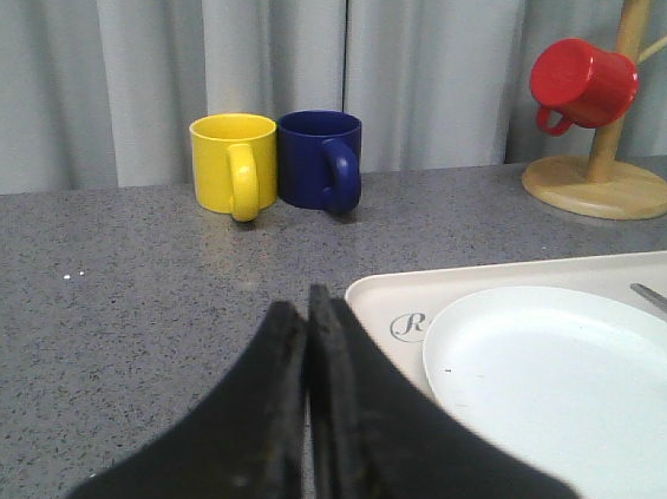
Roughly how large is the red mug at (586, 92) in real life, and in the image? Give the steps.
Physical size ≈ 8.8 cm
Edges: (575, 38), (593, 127)
Apparent size = √((593 − 575)² + (127 − 38)²) = 91 px
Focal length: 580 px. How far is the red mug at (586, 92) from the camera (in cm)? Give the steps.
Distance = focal length × physical size ÷ apparent size = 580 × 8.8 ÷ 91 = 56.1 cm
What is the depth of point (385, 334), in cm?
41.3
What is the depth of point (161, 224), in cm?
57.1
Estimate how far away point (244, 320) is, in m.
0.429
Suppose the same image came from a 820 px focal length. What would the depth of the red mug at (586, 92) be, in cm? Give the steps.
Distance = focal length × physical size ÷ apparent size = 820 × 8.8 ÷ 91 = 79.3 cm
